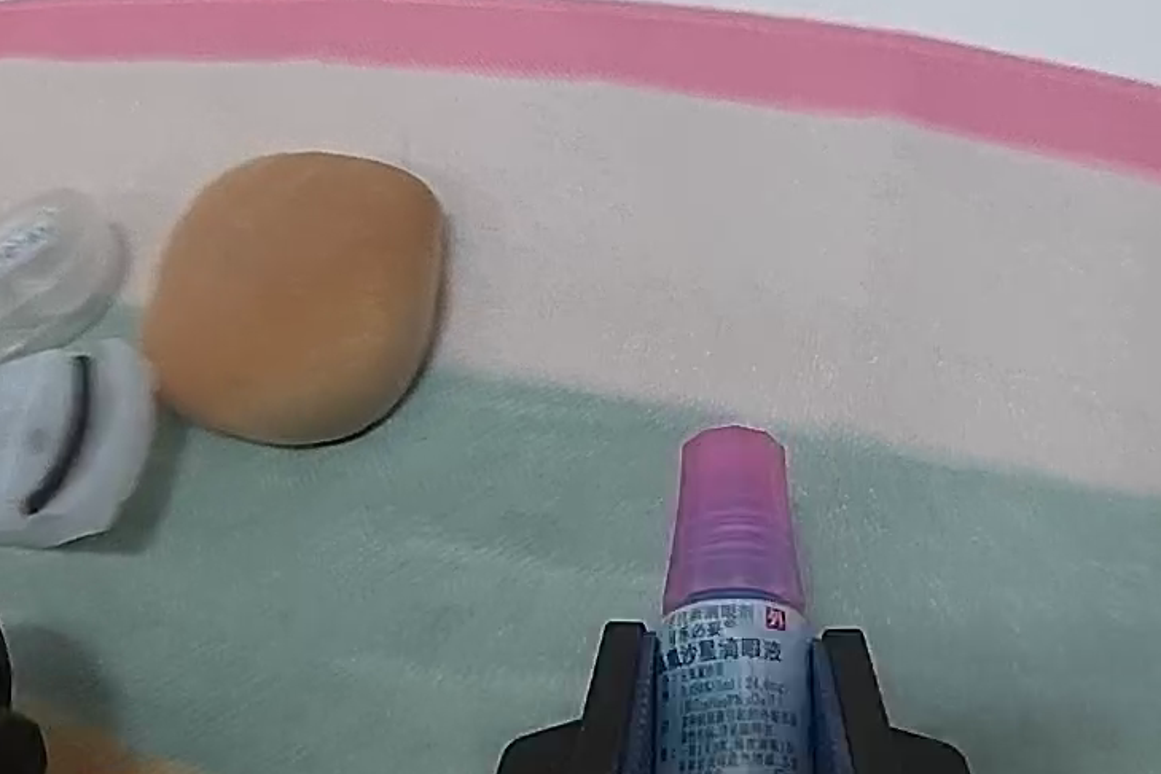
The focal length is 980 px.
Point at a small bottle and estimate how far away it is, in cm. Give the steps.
Location: (734, 641)
Opposite edges: (658, 633), (808, 633)
Size in pixels = 808 - 658 = 150 px
True size ≈ 1.8 cm
Depth = focal length × true size / size in pixels = 980 × 1.8 / 150 = 11.8 cm
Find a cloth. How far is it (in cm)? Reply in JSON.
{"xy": [1115, 375], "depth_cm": 17.6}
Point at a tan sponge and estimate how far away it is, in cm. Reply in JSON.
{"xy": [293, 303], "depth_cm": 16.8}
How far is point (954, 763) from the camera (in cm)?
9.2
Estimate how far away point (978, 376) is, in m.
0.18
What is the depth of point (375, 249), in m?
0.17
